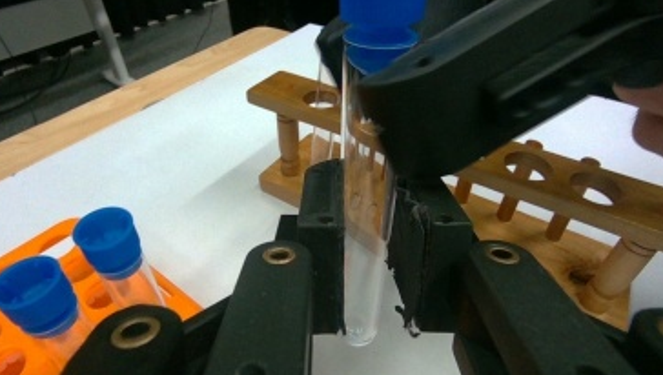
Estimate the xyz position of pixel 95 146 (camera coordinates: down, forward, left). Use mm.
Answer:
(-36, 343, 207)

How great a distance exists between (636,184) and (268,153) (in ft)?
0.82

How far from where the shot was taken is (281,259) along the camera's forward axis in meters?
0.07

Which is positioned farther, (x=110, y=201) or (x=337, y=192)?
(x=110, y=201)

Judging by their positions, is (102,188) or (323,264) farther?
(102,188)

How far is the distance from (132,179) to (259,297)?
292 mm

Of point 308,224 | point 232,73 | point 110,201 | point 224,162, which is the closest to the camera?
point 308,224

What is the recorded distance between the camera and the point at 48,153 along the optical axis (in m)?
0.37

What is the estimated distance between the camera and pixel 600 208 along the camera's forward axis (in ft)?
0.56

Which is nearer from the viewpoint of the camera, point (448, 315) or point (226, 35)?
point (448, 315)

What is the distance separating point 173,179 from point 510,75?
28.6cm

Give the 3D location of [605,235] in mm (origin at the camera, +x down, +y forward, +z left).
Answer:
(33, 272, -189)

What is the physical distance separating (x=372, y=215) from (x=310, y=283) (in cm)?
2.5

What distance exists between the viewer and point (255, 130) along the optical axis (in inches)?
14.24

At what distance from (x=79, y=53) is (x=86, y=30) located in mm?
493

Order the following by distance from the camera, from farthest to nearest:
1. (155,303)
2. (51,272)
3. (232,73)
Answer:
(232,73)
(155,303)
(51,272)

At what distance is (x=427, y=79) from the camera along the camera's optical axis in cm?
6.3

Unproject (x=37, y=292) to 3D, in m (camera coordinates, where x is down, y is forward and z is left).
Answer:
(0.027, 0.100, 0.075)

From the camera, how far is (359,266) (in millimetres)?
92

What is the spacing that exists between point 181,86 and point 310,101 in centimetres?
28.5

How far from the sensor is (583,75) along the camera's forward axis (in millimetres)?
76

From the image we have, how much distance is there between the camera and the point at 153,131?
14.13 inches

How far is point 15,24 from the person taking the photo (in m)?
1.31
